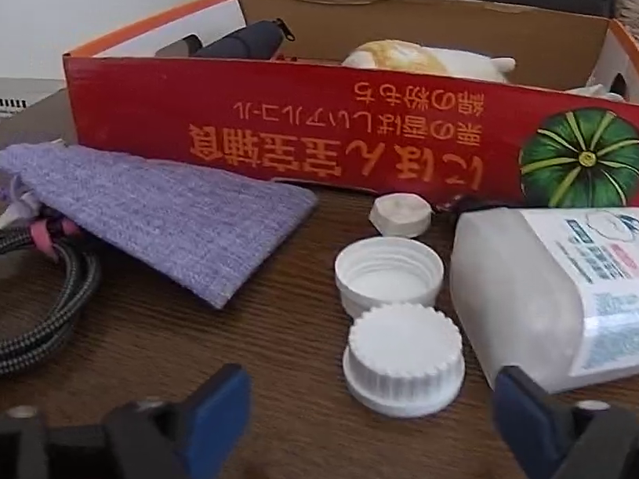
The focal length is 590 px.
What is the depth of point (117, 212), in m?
0.230
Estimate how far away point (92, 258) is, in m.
0.225
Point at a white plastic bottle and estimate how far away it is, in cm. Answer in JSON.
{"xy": [585, 292], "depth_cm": 16.6}
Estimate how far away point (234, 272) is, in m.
0.226
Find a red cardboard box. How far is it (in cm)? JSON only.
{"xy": [373, 143], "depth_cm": 27.2}
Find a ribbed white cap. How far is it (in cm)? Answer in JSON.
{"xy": [404, 370], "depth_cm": 17.7}
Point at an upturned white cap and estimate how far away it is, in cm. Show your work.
Position in the image: (389, 276)
Endpoints: (335, 283), (443, 264)
Apparent size = √((443 - 335)² + (283 - 264)²) = 110 px
True size ≈ 4.2 cm
Distance from the camera = focal length · true size / apparent size = 590 · 4.2 / 110 = 22.5 cm
